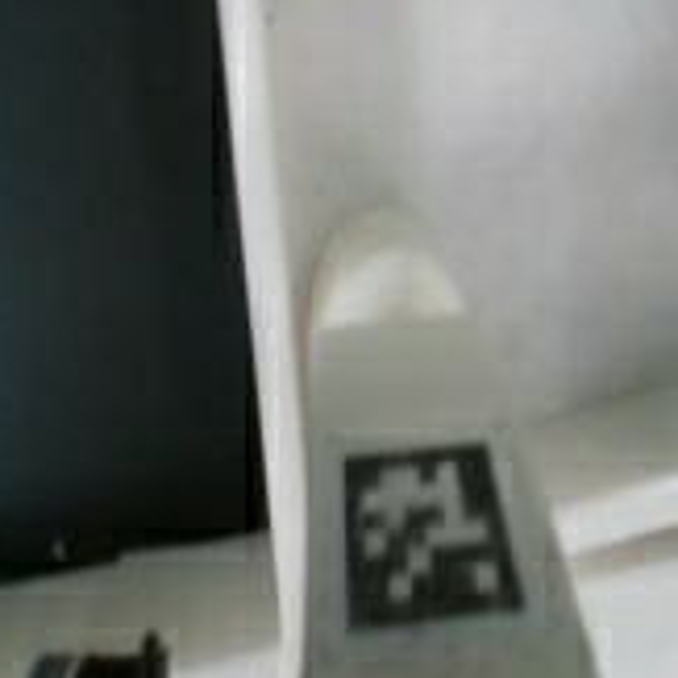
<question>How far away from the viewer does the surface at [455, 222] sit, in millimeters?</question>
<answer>About 146 mm.</answer>
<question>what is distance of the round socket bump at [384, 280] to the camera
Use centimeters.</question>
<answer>About 11.9 cm.</answer>
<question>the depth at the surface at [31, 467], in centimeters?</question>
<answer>About 14.9 cm.</answer>
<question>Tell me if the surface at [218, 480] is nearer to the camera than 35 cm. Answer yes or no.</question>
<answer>Yes.</answer>
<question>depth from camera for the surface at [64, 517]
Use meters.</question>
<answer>About 0.152 m.</answer>
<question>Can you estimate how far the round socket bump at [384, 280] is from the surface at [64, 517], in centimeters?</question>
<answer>About 8.2 cm.</answer>
